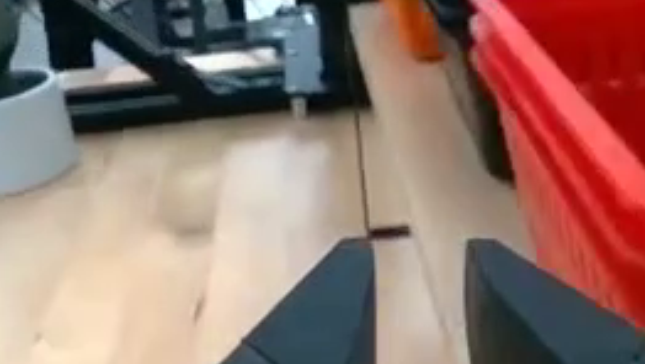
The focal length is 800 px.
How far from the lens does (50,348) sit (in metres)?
0.45

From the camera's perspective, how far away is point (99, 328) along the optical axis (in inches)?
17.99

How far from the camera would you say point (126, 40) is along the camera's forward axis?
2.300 feet

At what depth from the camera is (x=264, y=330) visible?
0.08 metres

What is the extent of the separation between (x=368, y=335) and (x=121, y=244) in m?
0.48

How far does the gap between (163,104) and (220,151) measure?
9.1 cm

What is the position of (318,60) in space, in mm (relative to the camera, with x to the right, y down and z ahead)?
(-3, -111, 725)

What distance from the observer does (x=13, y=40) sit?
1.999 feet

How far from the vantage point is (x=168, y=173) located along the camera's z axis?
2.079 feet

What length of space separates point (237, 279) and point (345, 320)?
1.366ft

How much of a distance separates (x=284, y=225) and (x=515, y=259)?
448mm

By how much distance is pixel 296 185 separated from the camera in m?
0.59

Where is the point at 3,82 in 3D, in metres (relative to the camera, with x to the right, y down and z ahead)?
(-0.249, -0.079, 0.635)

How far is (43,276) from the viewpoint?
512mm

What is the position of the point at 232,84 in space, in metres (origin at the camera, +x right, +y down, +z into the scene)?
(-0.081, -0.089, 0.729)

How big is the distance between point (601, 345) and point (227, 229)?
1.569 ft

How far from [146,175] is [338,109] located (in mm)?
183

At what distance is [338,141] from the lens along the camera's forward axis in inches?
25.77
